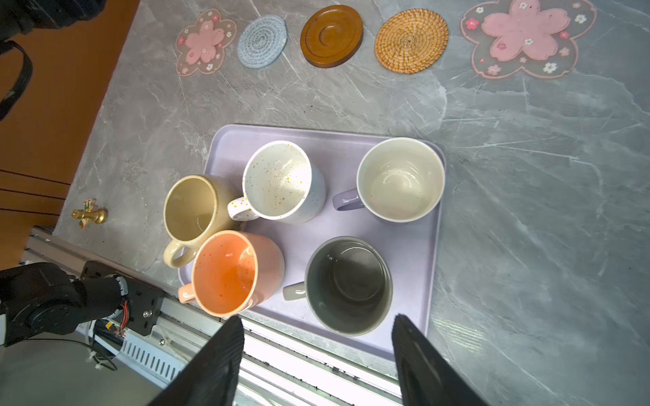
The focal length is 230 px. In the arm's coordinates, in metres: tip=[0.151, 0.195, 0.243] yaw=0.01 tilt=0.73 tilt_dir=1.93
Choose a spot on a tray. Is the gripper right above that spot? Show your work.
Tray: pixel (405, 243)
Going straight down, the gripper lands at: (364, 273)
Gap right in the picture: about 0.054 m
Gap up in the picture: about 0.036 m
Picture right, in the arm's axes = (cos(yaw), sin(yaw)) = (cos(0.01), sin(0.01)) = (1.000, 0.010)
Picture up, in the arm's axes = (-sin(yaw), cos(yaw)) = (-0.010, 1.000)
Move = gap right * picture right + gap up * picture up = 0.054 * (1.000, 0.010) + 0.036 * (-0.010, 1.000) = (0.054, 0.037) m
Target = tip + move = (0.151, 0.195) + (0.054, 0.037) = (0.205, 0.232) m
Length of the move = sqrt(0.054^2 + 0.037^2) = 0.065 m
Lined up (within 0.02 m)? 0.065 >= 0.02, so no
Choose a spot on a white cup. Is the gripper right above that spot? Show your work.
White cup: pixel (283, 182)
Going straight down, the gripper lands at: (364, 273)
Gap right in the picture: about -0.120 m
Gap up in the picture: about 0.125 m
Picture right, in the arm's axes = (cos(yaw), sin(yaw)) = (cos(0.01), sin(0.01)) = (1.000, 0.010)
Picture up, in the arm's axes = (-sin(yaw), cos(yaw)) = (-0.010, 1.000)
Move = gap right * picture right + gap up * picture up = -0.120 * (1.000, 0.010) + 0.125 * (-0.010, 1.000) = (-0.121, 0.124) m
Target = tip + move = (0.151, 0.195) + (-0.121, 0.124) = (0.030, 0.319) m
Length of the move = sqrt((-0.121)^2 + 0.124^2) = 0.173 m
Lined up (within 0.02 m)? 0.173 >= 0.02, so no
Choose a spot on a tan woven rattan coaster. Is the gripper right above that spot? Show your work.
Tan woven rattan coaster: pixel (411, 40)
Going straight down, the gripper lands at: (364, 273)
Gap right in the picture: about 0.087 m
Gap up in the picture: about 0.327 m
Picture right, in the arm's axes = (cos(yaw), sin(yaw)) = (cos(0.01), sin(0.01)) = (1.000, 0.010)
Picture up, in the arm's axes = (-sin(yaw), cos(yaw)) = (-0.010, 1.000)
Move = gap right * picture right + gap up * picture up = 0.087 * (1.000, 0.010) + 0.327 * (-0.010, 1.000) = (0.084, 0.328) m
Target = tip + move = (0.151, 0.195) + (0.084, 0.328) = (0.235, 0.523) m
Length of the move = sqrt(0.084^2 + 0.328^2) = 0.339 m
Lined up (within 0.02 m)? 0.339 >= 0.02, so no
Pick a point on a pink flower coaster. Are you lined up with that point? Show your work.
Pink flower coaster: pixel (524, 37)
Going straight down, the gripper lands at: (364, 273)
Gap right in the picture: about 0.231 m
Gap up in the picture: about 0.296 m
Picture right, in the arm's axes = (cos(yaw), sin(yaw)) = (cos(0.01), sin(0.01)) = (1.000, 0.010)
Picture up, in the arm's axes = (-sin(yaw), cos(yaw)) = (-0.010, 1.000)
Move = gap right * picture right + gap up * picture up = 0.231 * (1.000, 0.010) + 0.296 * (-0.010, 1.000) = (0.228, 0.298) m
Target = tip + move = (0.151, 0.195) + (0.228, 0.298) = (0.379, 0.493) m
Length of the move = sqrt(0.228^2 + 0.298^2) = 0.375 m
Lined up (within 0.02 m)? 0.375 >= 0.02, so no
